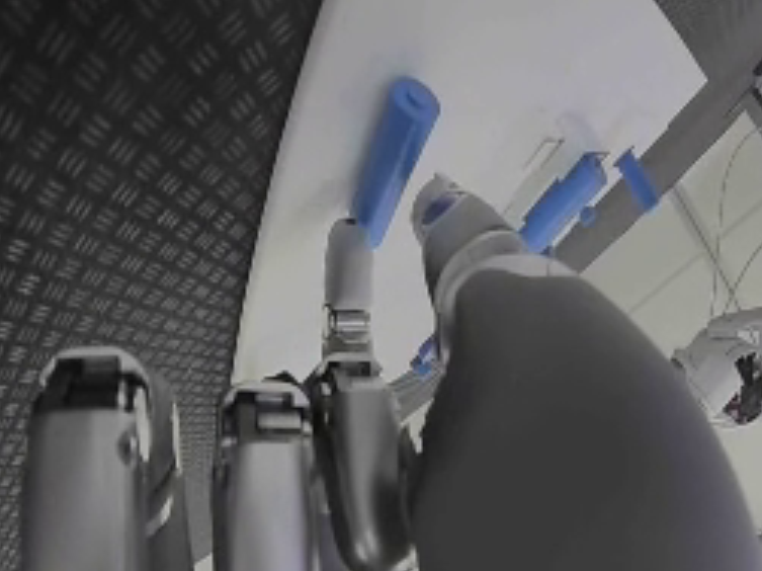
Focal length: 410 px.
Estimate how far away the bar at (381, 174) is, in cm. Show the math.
True size ≈ 4.0 cm
Opposite edges: (360, 222), (421, 87)
Size in the image = √((421 - 360)² + (222 - 87)²) = 148 px
Depth = focal length × true size / size in the image = 410 × 4.0 / 148 = 11.1 cm
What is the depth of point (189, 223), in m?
0.103
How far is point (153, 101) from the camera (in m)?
0.069
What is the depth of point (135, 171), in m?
0.078
